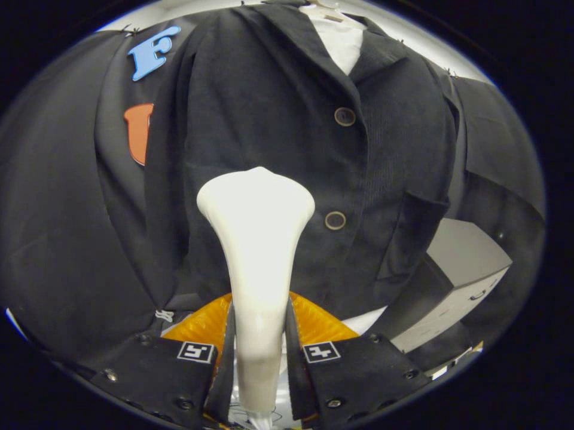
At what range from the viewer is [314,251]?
220 mm

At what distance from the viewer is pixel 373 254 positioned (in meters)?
0.239

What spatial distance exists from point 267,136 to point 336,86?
0.305ft

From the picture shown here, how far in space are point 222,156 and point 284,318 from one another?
0.565 feet

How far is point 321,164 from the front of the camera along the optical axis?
0.186m

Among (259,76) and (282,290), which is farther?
(259,76)

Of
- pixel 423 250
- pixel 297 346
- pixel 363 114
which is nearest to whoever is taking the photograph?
pixel 297 346

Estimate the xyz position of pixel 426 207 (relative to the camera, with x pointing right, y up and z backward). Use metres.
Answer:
(0.192, 0.014, -0.218)

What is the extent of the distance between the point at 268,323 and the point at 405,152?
0.241 metres

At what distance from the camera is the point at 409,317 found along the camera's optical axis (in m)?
0.283

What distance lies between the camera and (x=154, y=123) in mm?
171

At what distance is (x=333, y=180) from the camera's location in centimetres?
19.3

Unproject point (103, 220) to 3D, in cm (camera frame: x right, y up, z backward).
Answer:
(-74.7, -1.6, -53.9)

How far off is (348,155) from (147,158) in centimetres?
23.1

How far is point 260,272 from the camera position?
0.117 metres

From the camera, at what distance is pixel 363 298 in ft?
0.861

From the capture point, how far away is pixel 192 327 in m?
0.079

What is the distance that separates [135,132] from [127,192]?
0.900 feet

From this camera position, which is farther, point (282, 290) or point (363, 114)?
point (363, 114)

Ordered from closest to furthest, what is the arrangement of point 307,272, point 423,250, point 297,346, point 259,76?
point 297,346 < point 259,76 < point 307,272 < point 423,250

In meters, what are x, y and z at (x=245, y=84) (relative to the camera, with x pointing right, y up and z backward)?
(-0.034, 0.144, -0.144)

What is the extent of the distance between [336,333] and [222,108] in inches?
8.76
